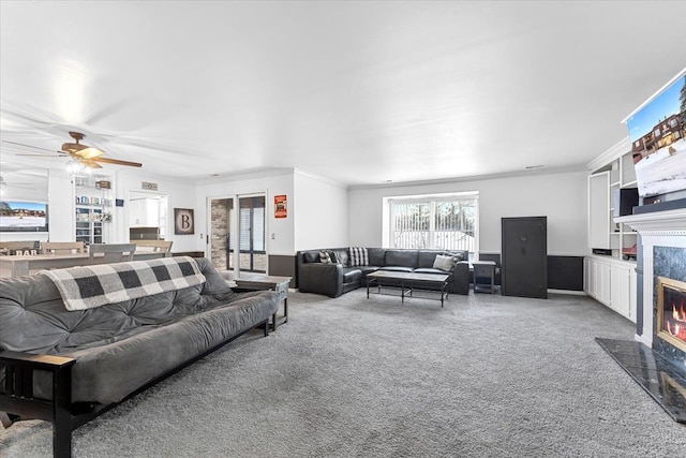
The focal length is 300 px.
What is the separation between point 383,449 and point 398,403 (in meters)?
0.46

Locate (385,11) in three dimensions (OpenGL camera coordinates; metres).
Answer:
(0.23, 1.21, -1.64)

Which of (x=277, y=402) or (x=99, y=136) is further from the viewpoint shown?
(x=99, y=136)

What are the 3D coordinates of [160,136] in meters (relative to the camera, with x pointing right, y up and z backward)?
(-2.40, 1.21, -3.88)

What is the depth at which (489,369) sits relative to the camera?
253cm

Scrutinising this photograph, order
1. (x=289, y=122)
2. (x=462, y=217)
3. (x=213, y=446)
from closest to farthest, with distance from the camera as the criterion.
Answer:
(x=213, y=446) < (x=289, y=122) < (x=462, y=217)

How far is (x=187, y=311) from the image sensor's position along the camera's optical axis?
285 cm

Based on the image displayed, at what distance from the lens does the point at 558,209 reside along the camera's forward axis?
575 cm

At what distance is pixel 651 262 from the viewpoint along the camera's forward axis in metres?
3.05

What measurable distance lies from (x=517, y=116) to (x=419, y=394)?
293 cm

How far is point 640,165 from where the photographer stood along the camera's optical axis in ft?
9.58

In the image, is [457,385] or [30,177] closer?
[457,385]

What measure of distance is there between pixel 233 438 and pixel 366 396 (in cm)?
90

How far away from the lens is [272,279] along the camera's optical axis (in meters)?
4.06

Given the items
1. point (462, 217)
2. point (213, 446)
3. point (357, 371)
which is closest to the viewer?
point (213, 446)

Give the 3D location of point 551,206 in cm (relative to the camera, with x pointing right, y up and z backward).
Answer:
(410, 44, -581)

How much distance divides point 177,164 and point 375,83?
14.7 feet

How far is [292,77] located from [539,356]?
3.35m

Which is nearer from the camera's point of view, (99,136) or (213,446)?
(213,446)

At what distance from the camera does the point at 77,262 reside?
11.4ft

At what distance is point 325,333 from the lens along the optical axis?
11.4ft

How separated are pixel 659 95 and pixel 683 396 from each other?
7.76ft

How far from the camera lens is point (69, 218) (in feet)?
17.3
